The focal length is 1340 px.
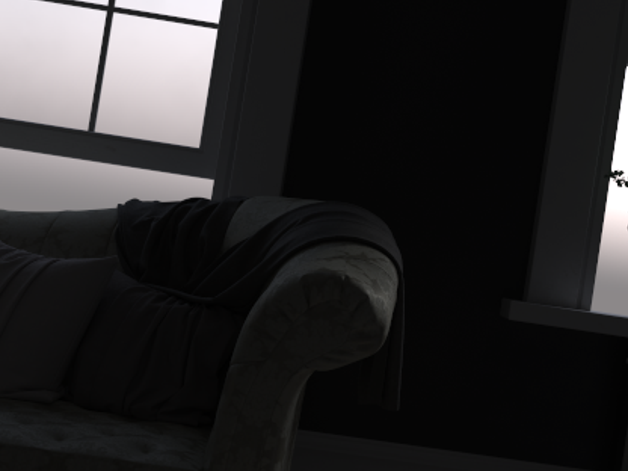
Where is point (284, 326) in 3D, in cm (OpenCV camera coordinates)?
(-7, 22, 326)

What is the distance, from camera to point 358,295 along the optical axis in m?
3.23

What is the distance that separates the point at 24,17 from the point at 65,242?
1076 millimetres

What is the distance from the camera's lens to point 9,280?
3952 millimetres

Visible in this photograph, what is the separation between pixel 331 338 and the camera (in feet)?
10.7

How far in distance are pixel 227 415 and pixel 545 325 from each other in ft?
6.38

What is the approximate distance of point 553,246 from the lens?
4771mm

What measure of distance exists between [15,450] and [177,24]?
2085mm

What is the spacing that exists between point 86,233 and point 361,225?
3.36 ft

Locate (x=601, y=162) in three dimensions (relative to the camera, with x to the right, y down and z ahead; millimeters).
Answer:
(1047, -268, 4806)

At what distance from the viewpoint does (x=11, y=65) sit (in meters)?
4.96

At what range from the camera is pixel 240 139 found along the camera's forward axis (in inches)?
190

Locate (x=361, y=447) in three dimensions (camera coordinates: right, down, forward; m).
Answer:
(0.18, 0.77, 4.91)

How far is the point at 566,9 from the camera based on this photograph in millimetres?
4881

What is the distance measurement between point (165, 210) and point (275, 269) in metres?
0.76

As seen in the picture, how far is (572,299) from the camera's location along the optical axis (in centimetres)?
476

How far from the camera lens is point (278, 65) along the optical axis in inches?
190
